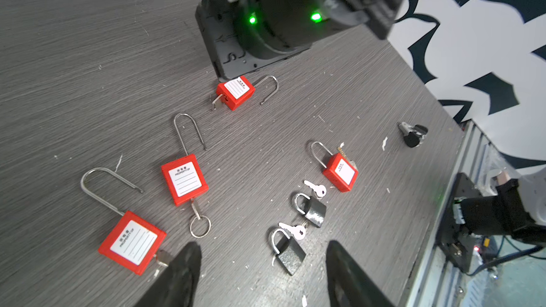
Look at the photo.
**After rotating the image a quarter turn to the right, would the long open shackle @ (132, 243) sit below or above the small silver key @ (293, 230)?**
Above

**Which way in the image would the small silver key @ (293, 230) need to slide to cover the long open shackle @ (132, 243), right or left?**
Left

**Treated as a south-up map, would the long open shackle @ (132, 243) lie to the north of the steel key @ (217, 101)?**
Yes

**Which of the long open shackle @ (132, 243) or the steel key @ (217, 101) could the wrist camera touch with a shorter straight move?**
The long open shackle

**If y grows downward from the top of the photo, does the steel key @ (217, 101) have a bigger y than the long open shackle @ (132, 243)?**
No

